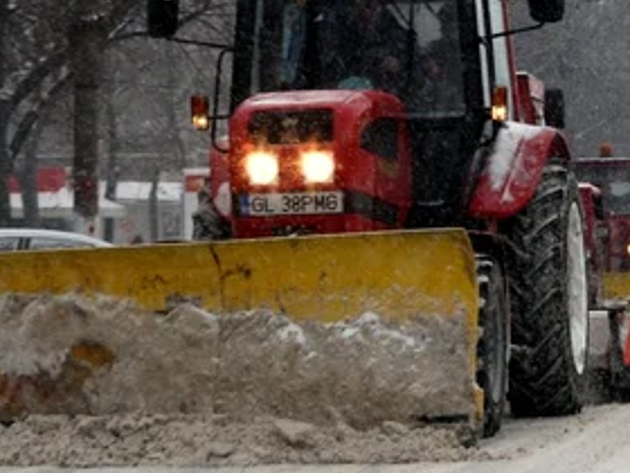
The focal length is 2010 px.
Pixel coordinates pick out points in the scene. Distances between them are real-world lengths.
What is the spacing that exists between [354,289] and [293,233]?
859mm

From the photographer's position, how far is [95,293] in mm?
10424

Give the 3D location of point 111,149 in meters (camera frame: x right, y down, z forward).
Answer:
(-4.82, -2.06, 48.09)

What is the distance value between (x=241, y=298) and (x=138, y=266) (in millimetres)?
585

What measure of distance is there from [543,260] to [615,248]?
13.9 m

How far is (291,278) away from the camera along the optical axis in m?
10.1

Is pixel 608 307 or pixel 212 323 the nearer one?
pixel 212 323

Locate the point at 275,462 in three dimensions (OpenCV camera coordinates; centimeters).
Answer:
(-19, 108, 965)

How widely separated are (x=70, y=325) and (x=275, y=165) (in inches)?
53.6

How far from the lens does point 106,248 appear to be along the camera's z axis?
34.4 ft

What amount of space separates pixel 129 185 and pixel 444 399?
6110 cm

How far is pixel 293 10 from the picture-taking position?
1170 cm

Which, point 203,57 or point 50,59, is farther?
point 203,57

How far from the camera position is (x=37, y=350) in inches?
412

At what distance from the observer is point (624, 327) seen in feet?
43.5

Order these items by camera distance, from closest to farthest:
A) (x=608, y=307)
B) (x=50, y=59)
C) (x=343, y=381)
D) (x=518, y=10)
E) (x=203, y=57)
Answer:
(x=343, y=381) < (x=608, y=307) < (x=50, y=59) < (x=203, y=57) < (x=518, y=10)

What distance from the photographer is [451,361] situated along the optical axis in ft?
32.5

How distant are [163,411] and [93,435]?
14.5 inches

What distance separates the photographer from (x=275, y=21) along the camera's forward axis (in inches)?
460

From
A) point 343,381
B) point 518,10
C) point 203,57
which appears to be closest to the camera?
point 343,381

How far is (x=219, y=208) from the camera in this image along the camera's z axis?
1126cm

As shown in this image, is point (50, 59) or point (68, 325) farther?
point (50, 59)

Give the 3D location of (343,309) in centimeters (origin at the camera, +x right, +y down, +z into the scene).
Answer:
(14, 37, 1004)
